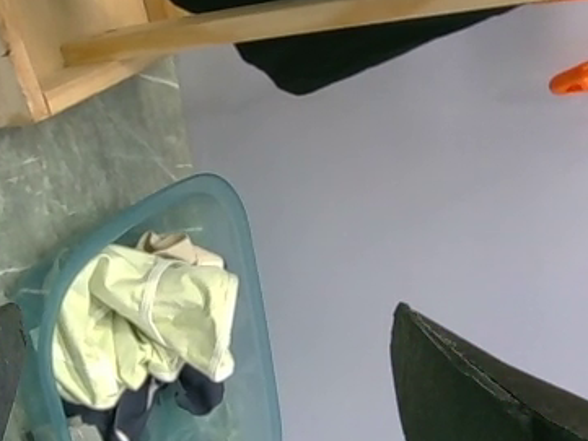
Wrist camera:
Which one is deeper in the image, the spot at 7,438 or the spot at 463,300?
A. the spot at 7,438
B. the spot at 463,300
B.
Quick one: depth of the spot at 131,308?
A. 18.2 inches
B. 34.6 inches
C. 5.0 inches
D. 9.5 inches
A.
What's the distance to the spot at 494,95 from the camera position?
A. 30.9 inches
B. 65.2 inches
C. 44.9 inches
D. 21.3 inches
D.
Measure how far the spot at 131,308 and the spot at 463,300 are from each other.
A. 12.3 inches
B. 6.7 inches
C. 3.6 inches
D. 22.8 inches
A.
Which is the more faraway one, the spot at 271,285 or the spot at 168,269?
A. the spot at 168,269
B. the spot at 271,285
B.
